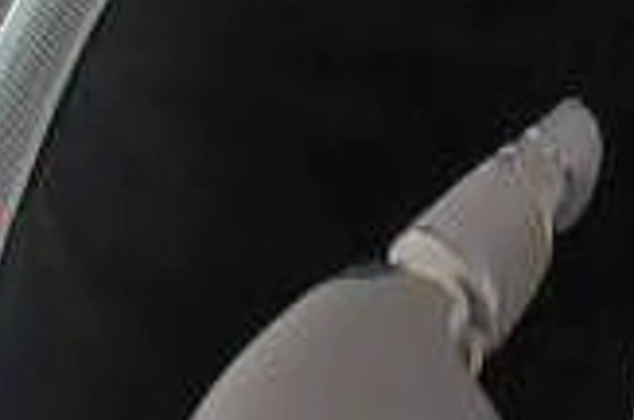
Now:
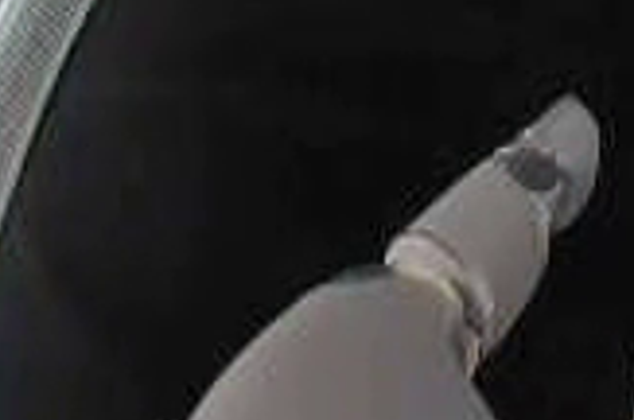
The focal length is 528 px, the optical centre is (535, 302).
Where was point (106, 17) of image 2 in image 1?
out of view
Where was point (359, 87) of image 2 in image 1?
[382, 83]
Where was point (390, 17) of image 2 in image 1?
[415, 14]
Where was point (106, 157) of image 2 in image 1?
[128, 134]
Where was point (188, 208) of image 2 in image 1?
[208, 191]
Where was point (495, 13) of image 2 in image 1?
[520, 17]
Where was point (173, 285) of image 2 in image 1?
[191, 267]
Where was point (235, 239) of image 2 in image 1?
[254, 226]
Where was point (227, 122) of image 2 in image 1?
[250, 108]
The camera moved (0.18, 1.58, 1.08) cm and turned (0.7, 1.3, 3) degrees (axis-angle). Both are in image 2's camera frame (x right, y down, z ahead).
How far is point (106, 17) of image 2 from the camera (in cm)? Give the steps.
Match in image 1: out of view, so can't triangulate
Estimated depth: about 101.4 cm
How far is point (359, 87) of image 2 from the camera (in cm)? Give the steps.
Match in image 1: (382, 83)
Lens distortion: too large to triangulate
Estimated depth: about 80.7 cm
